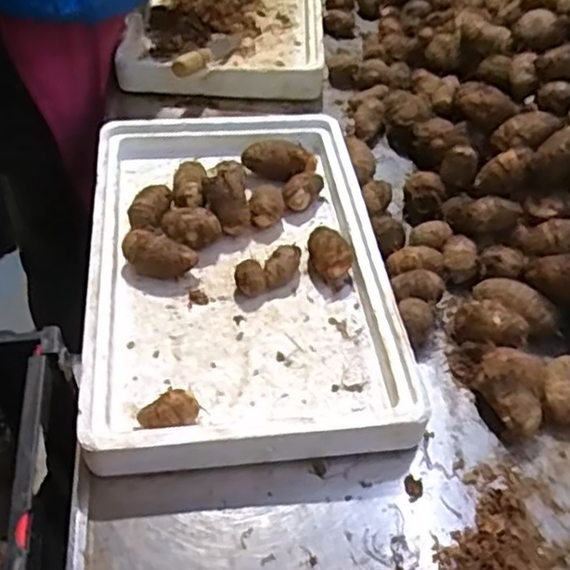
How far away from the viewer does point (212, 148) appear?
2.911 ft

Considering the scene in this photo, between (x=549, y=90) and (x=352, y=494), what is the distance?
20.71 inches

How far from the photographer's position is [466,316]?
27.33 inches

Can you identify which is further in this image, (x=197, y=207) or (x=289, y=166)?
(x=289, y=166)

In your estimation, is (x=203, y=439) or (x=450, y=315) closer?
(x=203, y=439)

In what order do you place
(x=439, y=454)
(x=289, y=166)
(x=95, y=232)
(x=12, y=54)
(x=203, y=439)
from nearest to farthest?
(x=203, y=439), (x=439, y=454), (x=95, y=232), (x=289, y=166), (x=12, y=54)

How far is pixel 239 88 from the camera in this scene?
99.5 centimetres

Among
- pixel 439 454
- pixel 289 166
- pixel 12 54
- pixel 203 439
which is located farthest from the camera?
pixel 12 54

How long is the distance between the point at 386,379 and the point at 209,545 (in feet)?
0.733

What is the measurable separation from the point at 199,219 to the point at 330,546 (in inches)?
14.39

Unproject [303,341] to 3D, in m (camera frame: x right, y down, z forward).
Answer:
(0.017, 0.056, 0.674)

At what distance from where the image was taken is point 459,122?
84.6cm

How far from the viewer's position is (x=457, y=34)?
982mm

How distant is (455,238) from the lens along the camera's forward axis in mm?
772

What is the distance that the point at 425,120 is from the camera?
3.037 ft

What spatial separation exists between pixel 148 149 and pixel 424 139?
1.170 ft

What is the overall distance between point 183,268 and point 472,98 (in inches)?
15.97

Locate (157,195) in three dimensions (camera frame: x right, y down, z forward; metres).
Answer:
(-0.146, -0.101, 0.770)

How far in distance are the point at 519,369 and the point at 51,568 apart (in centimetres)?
44.9

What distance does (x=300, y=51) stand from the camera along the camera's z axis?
1.076 meters

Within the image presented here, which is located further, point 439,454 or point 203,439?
point 439,454

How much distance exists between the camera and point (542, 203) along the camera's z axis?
770 mm

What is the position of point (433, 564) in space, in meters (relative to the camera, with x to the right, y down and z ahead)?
(0.118, 0.224, 0.540)
